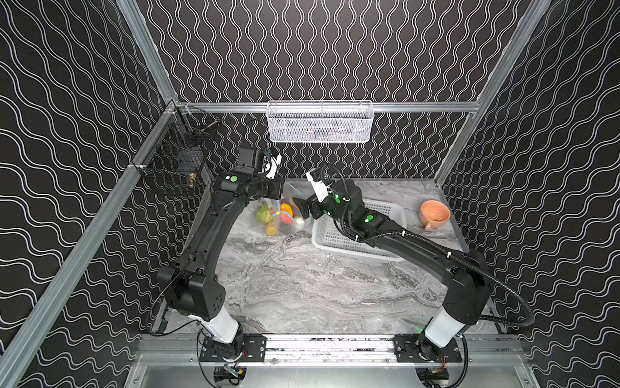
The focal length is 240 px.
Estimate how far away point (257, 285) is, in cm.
89.3
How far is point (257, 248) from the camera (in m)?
0.992
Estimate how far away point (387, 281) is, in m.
0.902
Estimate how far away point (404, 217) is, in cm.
95.8
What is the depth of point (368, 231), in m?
0.572
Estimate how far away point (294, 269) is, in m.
0.932
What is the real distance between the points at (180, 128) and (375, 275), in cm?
95.7
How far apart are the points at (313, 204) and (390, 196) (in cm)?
62.4
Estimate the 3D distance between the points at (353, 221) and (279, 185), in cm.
23.7
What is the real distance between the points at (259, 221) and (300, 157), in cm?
37.8
